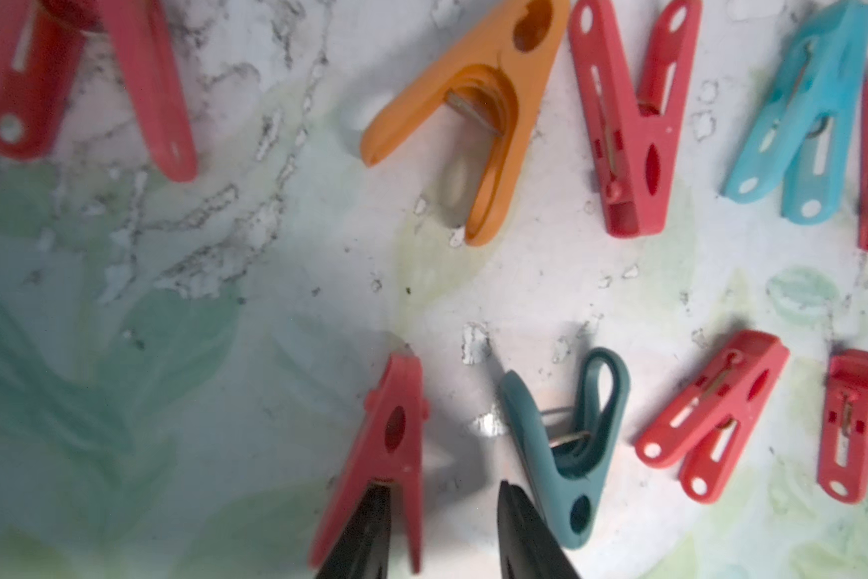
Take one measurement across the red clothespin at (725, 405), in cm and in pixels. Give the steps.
Actual size ≈ 4.9 cm
Edges: (683, 461), (778, 338)
Size in the image = √((778 − 683)² + (461 − 338)²) = 155 px
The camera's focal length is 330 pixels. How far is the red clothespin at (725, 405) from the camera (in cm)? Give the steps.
Distance = focal length × actual size ÷ size in the image = 330 × 4.9 ÷ 155 = 10.4 cm
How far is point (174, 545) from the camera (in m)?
0.085
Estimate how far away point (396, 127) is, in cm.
7.1
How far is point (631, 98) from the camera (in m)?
0.082
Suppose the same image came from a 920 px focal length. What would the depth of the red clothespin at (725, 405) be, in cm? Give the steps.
Distance = focal length × actual size ÷ size in the image = 920 × 4.9 ÷ 155 = 29.1 cm
